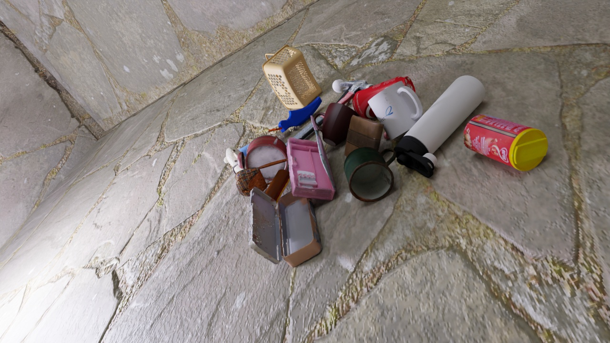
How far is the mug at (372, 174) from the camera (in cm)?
84.3
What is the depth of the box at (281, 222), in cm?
88.6
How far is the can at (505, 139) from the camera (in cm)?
71.5
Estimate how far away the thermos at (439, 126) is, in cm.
84.7
